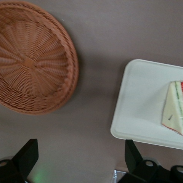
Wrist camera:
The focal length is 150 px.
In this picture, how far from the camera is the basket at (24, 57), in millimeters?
422 millimeters.

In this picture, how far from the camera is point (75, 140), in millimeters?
525 millimeters.

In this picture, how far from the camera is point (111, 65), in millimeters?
416 millimeters.

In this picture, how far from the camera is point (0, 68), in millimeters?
439 millimeters.

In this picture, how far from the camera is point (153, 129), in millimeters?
478 millimeters.

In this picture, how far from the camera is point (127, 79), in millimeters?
424 millimeters.

